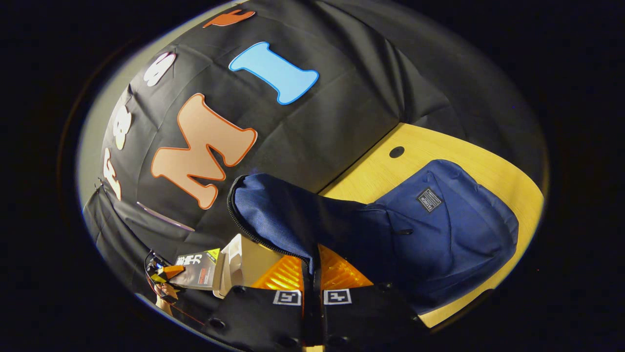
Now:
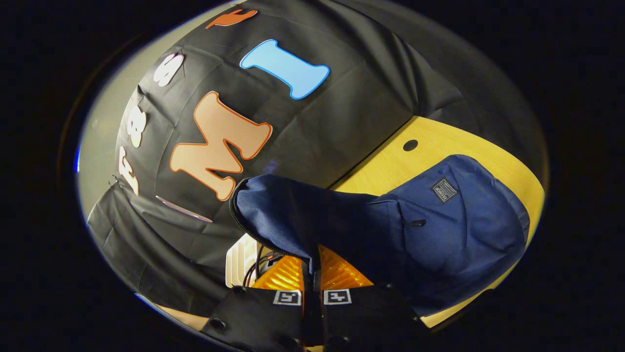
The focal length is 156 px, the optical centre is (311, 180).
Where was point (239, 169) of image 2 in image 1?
[222, 176]
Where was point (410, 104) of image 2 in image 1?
[396, 110]
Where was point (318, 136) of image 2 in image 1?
[304, 142]
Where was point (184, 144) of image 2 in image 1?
[166, 148]
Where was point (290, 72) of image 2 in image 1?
[279, 76]
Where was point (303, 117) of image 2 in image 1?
[289, 123]
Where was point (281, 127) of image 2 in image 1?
[267, 133]
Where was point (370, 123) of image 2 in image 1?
[357, 130]
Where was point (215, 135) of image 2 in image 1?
[198, 140]
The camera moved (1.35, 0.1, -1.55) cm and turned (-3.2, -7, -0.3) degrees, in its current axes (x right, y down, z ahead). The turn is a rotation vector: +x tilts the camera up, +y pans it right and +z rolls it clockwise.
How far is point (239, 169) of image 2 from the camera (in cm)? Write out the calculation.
Match in image 1: (222, 176)
Lens distortion: too large to triangulate
Estimated depth ≈ 54.2 cm
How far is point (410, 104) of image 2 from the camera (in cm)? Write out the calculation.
Match in image 1: (396, 110)
Lens distortion: too large to triangulate
Estimated depth ≈ 46.8 cm
